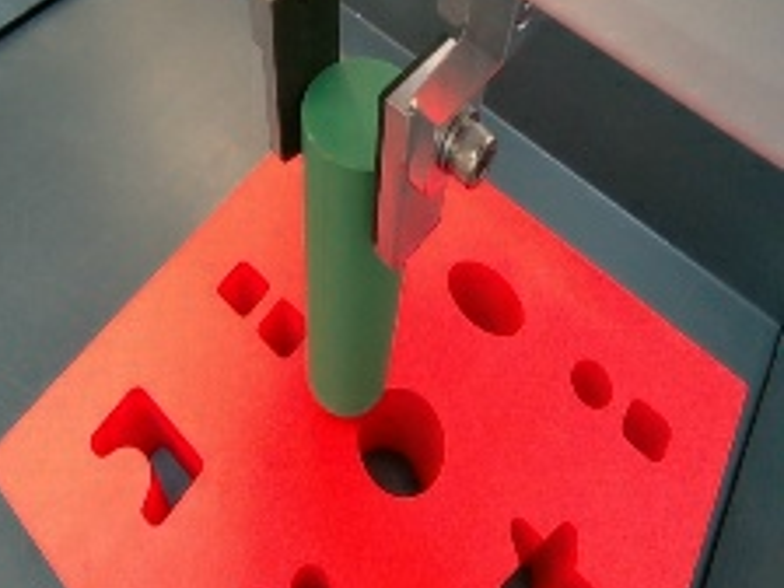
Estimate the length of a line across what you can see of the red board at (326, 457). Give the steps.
Real size ≈ 27.6 cm
Edges: (25, 415), (708, 512)
Size in pixels = sqrt((708 - 25)^2 + (512 - 415)^2) = 690 px
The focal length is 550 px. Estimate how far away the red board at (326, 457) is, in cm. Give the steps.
Depth = focal length * real size / size in pixels = 550 * 27.6 / 690 = 22.0 cm
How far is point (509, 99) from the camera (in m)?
0.37
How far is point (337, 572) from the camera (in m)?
0.20
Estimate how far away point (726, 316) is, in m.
0.32
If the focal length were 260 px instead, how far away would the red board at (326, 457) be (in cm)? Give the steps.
Depth = focal length * real size / size in pixels = 260 * 27.6 / 690 = 10.4 cm
